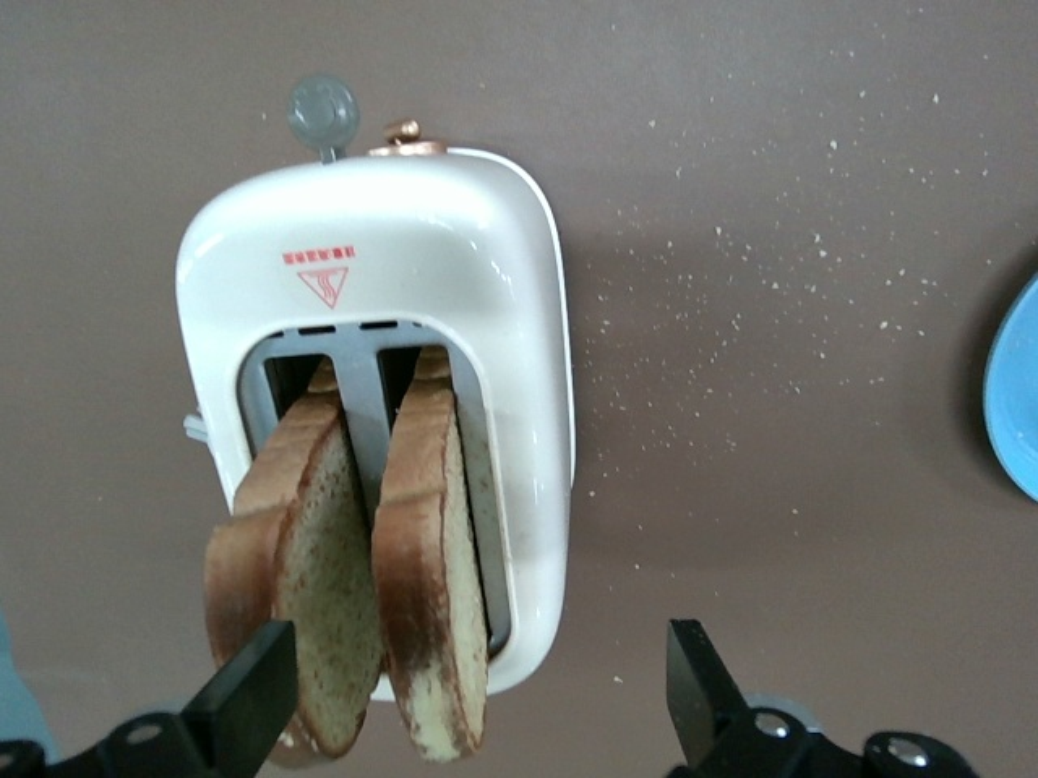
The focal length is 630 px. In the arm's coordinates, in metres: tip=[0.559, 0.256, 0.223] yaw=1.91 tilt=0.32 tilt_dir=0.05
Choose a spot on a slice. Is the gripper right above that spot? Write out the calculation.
Slice: at (424, 551)
Spot straight below the gripper: (513, 494)
Error right in the image ≈ -0.016 m
Error up in the image ≈ 0.021 m, ignoring height (the point only appears below the landing spot because of the viewpoint)
Image right, in the arm's axes = (cos(yaw), sin(yaw)) = (cos(1.91), sin(1.91)) = (-0.333, 0.943)
Image up, in the arm's axes = (-sin(yaw), cos(yaw)) = (-0.943, -0.333)
Move = error right · image right + error up · image up = -0.016 · (-0.333, 0.943) + 0.021 · (-0.943, -0.333) = (-0.014, -0.022) m
Goal = tip + move = (0.559, 0.256) + (-0.014, -0.022) = (0.545, 0.234) m
Distance to move = √((-0.014)² + (-0.022)²) = 0.026 m
Lined up (within 0.02 m)? 0.026 ≥ 0.02, so no
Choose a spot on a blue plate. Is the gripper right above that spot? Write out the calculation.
Blue plate: at (1011, 381)
Spot straight below the gripper: (513, 494)
Error right in the image ≈ 0.265 m
Error up in the image ≈ -0.011 m, ignoring height (the point only appears above the landing spot because of the viewpoint)
Image right, in the arm's axes = (cos(yaw), sin(yaw)) = (cos(1.91), sin(1.91)) = (-0.333, 0.943)
Image up, in the arm's axes = (-sin(yaw), cos(yaw)) = (-0.943, -0.333)
Move = error right · image right + error up · image up = 0.265 · (-0.333, 0.943) + (-0.011) · (-0.943, -0.333) = (-0.078, 0.254) m
Goal = tip + move = (0.559, 0.256) + (-0.078, 0.254) = (0.481, 0.510) m
Distance to move = √((-0.078)² + 0.254²) = 0.266 m
Lined up (within 0.02 m)? 0.266 ≥ 0.02, so no
